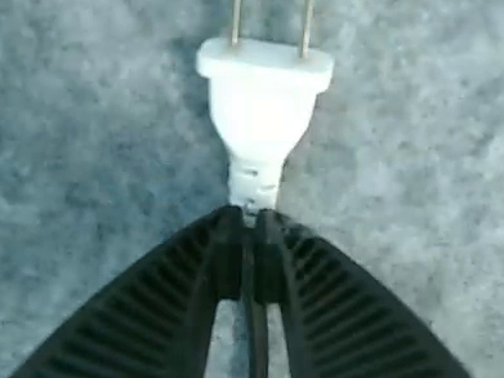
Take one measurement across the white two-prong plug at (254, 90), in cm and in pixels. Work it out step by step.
Actual size: about 2.3 cm
Endpoints: (197, 65), (311, 115)
Size in pixels = sqrt((311 - 197)^2 + (115 - 65)^2) = 124 px
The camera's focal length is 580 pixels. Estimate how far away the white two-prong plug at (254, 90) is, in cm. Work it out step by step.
Distance from the camera = focal length * actual size / size in pixels = 580 * 2.3 / 124 = 10.8 cm
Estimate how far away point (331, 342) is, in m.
0.09
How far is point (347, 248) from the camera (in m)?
0.13
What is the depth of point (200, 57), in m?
0.11
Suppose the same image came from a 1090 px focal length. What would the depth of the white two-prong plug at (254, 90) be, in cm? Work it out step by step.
Distance from the camera = focal length * actual size / size in pixels = 1090 * 2.3 / 124 = 20.2 cm
